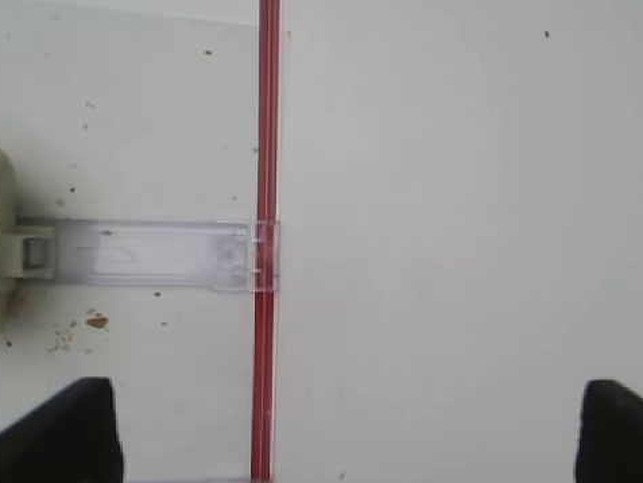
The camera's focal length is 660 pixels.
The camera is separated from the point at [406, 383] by 14.3 inches.
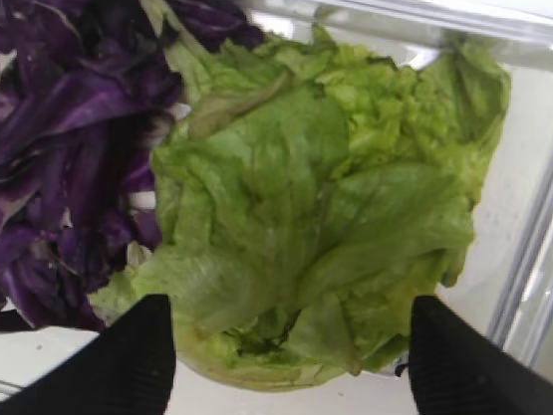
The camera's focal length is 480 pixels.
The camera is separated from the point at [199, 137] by 5.3 inches.
